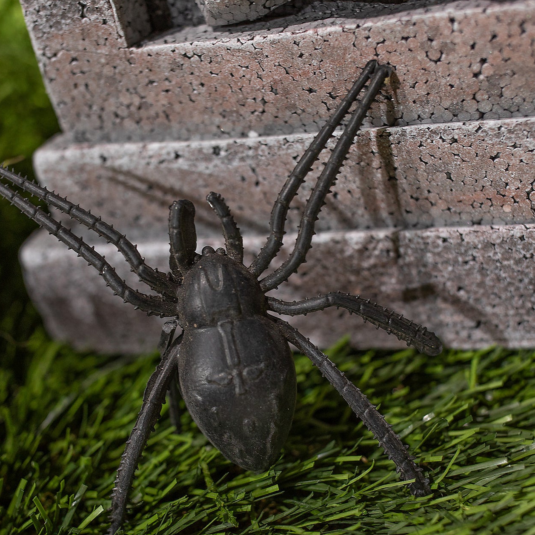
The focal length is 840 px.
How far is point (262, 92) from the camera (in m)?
0.219
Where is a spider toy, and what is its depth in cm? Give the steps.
Pixel: (237, 315)
Opposite edges: (182, 201), (414, 492)
Apparent size = sqrt((414 - 182)^2 + (492 - 201)^2) = 372 px
Actual size: about 9.0 cm
Distance from the camera = focal length * actual size / apparent size = 840 * 9.0 / 372 = 20.3 cm
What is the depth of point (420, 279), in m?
0.236
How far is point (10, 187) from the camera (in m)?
0.222
